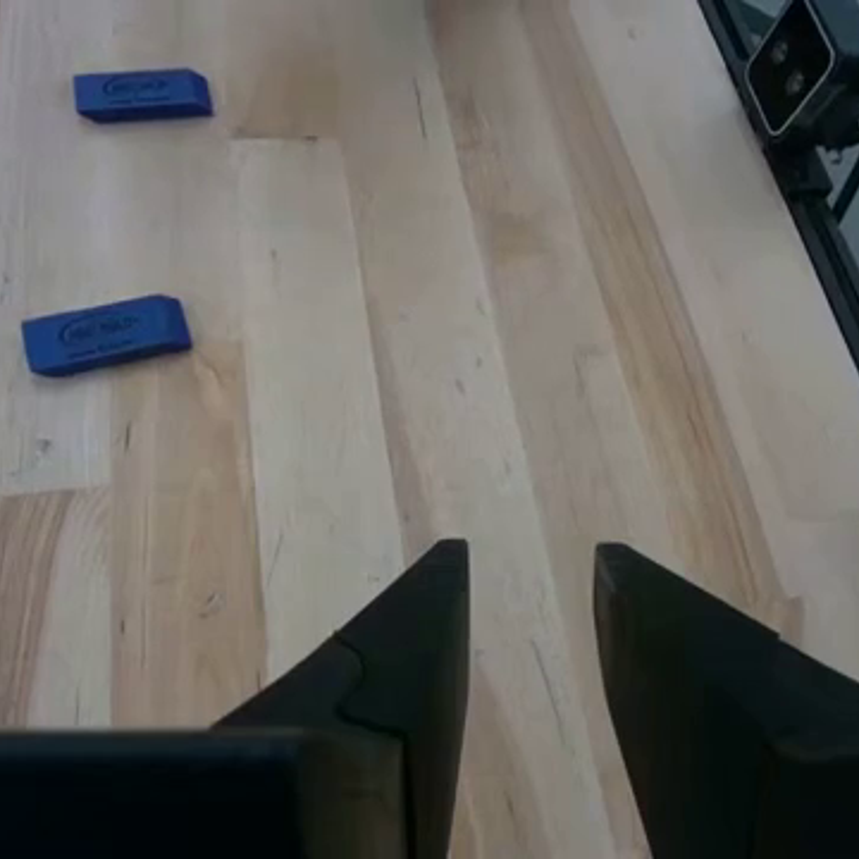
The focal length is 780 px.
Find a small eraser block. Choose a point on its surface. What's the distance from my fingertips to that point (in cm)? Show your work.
Where the fingertips would meet: pixel (533, 573), depth ≈ 11.0 cm
Small eraser block: pixel (108, 335), depth ≈ 24.9 cm
Forward = object depth - fingertip depth = 24.9 - 11.0 = 13.9 cm
Right of the fingertips ≈ -12.4 cm
Down from the fingertips ≈ -5.2 cm
Total distance = sqrt(forward^2 + right^2 + down^2) = sqrt(13.9^2 + (-12.4)^2 + (-5.2)^2) = 19.3 cm
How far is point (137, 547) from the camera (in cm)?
22.8
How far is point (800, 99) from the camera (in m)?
0.316
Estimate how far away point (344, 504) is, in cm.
24.4
